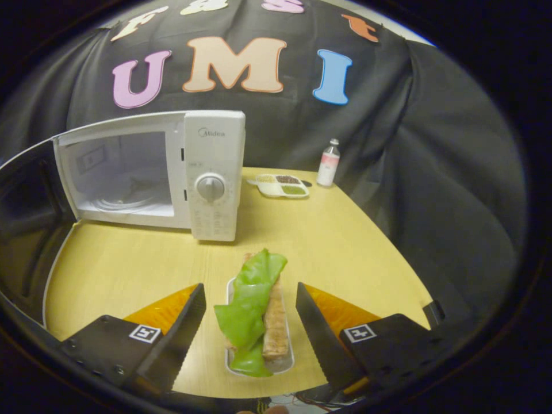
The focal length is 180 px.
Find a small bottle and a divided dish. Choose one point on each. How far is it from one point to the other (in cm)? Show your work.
Small bottle: pixel (328, 164), depth ~ 55.8 cm
Divided dish: pixel (282, 185), depth ~ 56.6 cm
Offset across the image ~ 18.2 cm
Depth offset = 56.6 - 55.8 = 0.8 cm
Straight-line distance = sqrt(offset across the image**2 + depth offset**2) = sqrt(18.2**2 + 0.8**2) = 18.2 cm
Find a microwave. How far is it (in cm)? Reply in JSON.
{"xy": [154, 172], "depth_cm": 32.0}
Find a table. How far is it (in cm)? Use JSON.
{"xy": [344, 241], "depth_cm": 37.8}
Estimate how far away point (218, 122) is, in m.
0.207
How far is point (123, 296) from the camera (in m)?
0.205
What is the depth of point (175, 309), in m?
0.095
